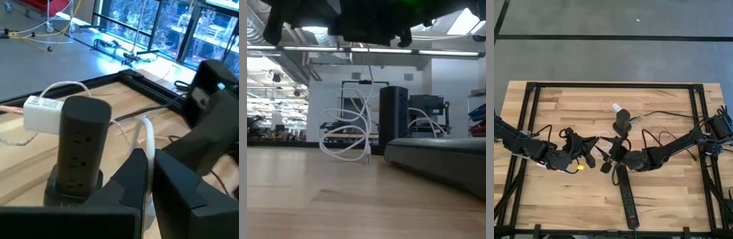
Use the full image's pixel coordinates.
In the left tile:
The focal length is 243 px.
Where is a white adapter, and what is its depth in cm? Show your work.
Location: (45, 112)
Opposite edges: (39, 132), (44, 98)
Size in the image = √((44 - 39)² + (132 - 98)²) = 34 px
Actual size ≈ 4.4 cm
Depth = focal length · actual size / size in the image = 243 · 4.4 / 34 = 31.4 cm
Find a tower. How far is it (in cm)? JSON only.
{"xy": [82, 145], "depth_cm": 29.7}
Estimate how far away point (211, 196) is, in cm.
6.5
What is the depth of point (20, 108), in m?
0.315
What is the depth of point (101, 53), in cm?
363.2
